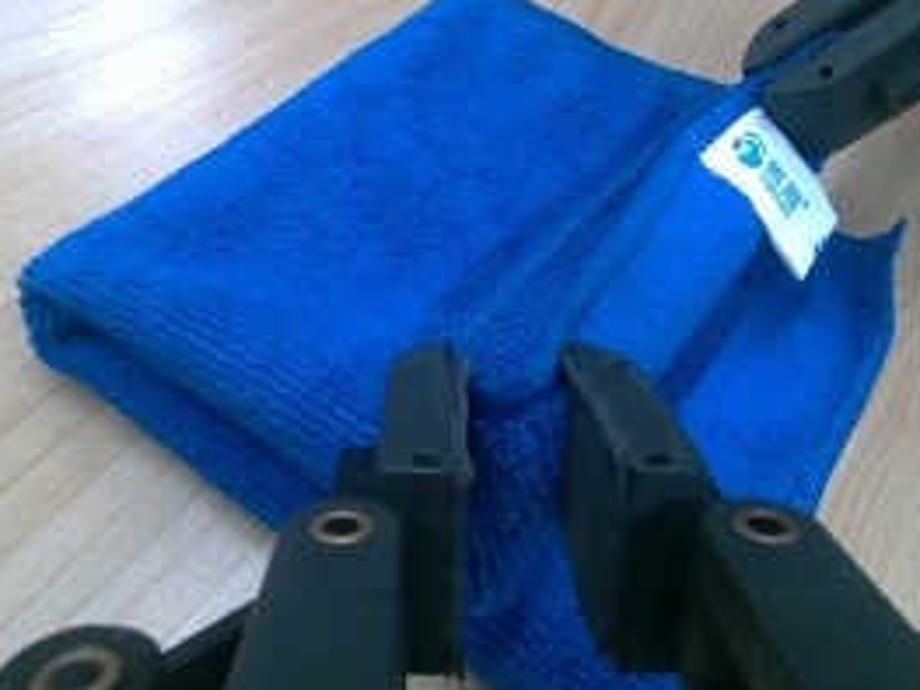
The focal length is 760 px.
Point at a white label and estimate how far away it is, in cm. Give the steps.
Position in the image: (753, 159)
Edges: (729, 131), (821, 245)
Size in the image = sqrt((821 - 729)^2 + (245 - 131)^2) = 146 px
Actual size: about 3.2 cm
Depth = focal length * actual size / size in the image = 760 * 3.2 / 146 = 16.7 cm
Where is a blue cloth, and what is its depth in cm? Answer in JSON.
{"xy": [470, 197], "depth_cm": 17.3}
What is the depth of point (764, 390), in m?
0.17
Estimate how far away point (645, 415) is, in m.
0.08
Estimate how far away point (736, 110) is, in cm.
15.8
